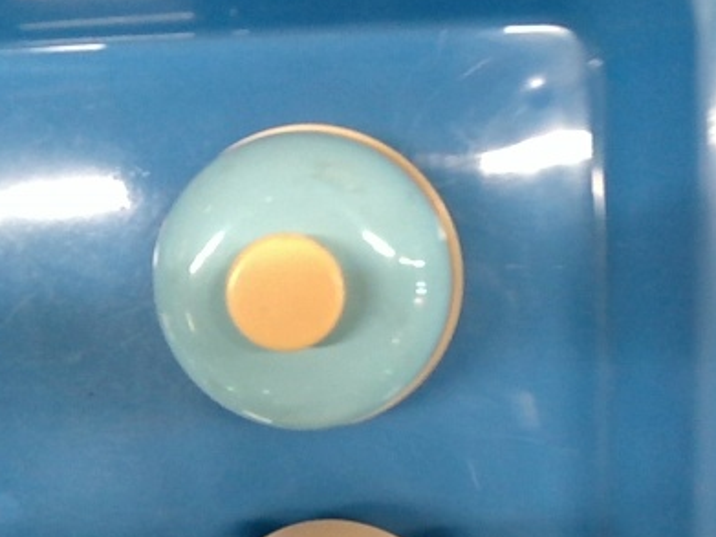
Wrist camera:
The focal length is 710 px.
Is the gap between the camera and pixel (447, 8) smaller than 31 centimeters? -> yes
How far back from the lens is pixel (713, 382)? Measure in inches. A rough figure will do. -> 5
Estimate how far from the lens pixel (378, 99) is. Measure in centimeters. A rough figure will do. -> 16
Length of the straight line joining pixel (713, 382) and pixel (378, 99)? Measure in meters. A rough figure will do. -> 0.09
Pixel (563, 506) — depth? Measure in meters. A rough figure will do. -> 0.16
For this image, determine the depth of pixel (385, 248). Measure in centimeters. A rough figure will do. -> 13
